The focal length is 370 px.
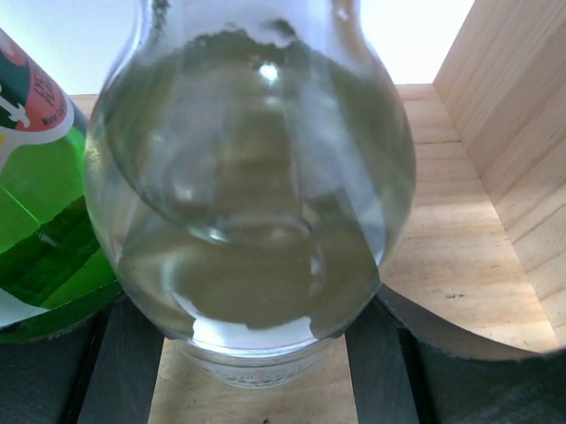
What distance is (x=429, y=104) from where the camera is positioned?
24.0 cm

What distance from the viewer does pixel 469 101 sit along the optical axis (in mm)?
217

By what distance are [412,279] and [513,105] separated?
0.100m

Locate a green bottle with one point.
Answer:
(29, 221)

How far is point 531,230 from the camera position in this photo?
180 millimetres

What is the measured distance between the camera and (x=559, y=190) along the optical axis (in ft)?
0.536

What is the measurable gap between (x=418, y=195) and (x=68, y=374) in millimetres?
183

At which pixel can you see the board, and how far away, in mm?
(448, 241), 192 mm

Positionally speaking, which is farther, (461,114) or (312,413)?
(461,114)

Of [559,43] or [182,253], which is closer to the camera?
[182,253]

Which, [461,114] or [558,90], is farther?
[461,114]

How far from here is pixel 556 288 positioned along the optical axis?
169 millimetres

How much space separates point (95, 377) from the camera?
0.076 metres

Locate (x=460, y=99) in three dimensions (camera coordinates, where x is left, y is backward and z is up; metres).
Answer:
(-0.107, -0.225, 0.068)

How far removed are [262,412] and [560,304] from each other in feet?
0.460

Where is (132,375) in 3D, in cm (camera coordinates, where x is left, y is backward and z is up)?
(3.9, -9.6, -4.3)

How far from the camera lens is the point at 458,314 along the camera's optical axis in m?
0.174

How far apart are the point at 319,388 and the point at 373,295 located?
73 millimetres

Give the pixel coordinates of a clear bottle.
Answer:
[248, 174]

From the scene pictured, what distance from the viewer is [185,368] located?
0.501 ft
